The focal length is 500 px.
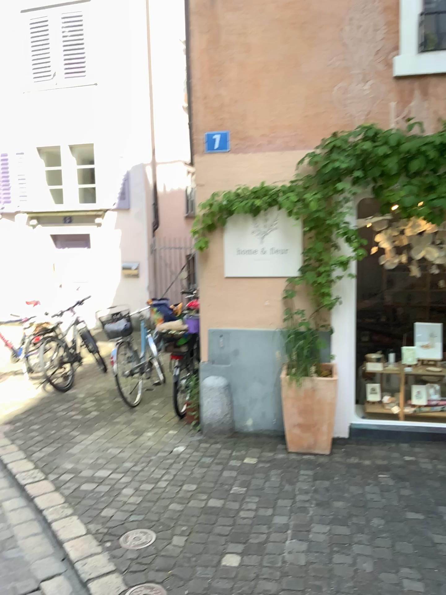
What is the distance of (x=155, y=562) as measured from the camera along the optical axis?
95.0 inches

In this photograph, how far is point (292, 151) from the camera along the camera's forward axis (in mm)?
3930

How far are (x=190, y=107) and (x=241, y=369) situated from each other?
222cm

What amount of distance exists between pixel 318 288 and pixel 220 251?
2.82 ft

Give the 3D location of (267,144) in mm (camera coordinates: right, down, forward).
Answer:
(344, -1208, 3961)

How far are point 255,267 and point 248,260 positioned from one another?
0.08m

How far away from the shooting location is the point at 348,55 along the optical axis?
3.75 metres

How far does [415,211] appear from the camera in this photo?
3760 mm

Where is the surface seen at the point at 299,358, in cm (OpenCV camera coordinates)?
(57, 47, 372)

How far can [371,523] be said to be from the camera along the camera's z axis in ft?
9.00

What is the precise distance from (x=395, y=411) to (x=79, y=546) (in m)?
2.93

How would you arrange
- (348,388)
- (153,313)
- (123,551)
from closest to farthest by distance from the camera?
(123,551) < (348,388) < (153,313)

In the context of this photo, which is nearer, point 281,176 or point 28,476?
point 28,476

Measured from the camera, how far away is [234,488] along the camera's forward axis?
10.6 feet

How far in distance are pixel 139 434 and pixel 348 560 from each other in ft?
7.51

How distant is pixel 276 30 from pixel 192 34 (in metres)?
0.67

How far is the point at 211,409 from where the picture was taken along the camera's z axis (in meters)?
4.25

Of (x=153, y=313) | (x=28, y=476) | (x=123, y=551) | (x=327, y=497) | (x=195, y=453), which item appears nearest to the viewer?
(x=123, y=551)

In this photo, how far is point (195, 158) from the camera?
410cm

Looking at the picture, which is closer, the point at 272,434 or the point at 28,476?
the point at 28,476

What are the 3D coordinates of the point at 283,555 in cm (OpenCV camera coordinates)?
(29, 127, 244)

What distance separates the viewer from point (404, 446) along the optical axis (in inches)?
154

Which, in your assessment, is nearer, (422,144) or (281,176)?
(422,144)
